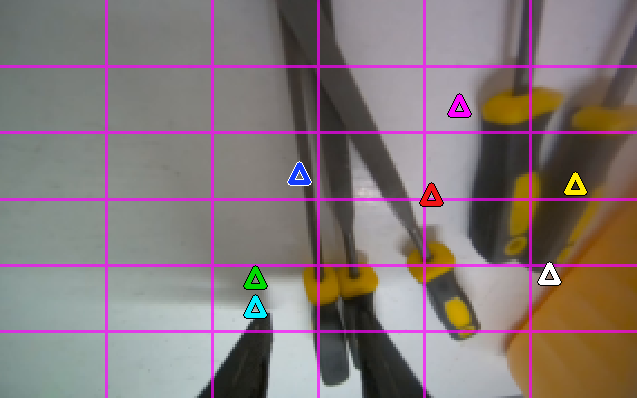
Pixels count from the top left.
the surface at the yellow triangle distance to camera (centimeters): 7
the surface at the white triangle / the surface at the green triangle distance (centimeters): 15
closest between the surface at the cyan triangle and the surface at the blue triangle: surface at the blue triangle
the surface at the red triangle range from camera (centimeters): 8
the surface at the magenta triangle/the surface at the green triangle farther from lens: surface at the green triangle
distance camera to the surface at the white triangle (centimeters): 12
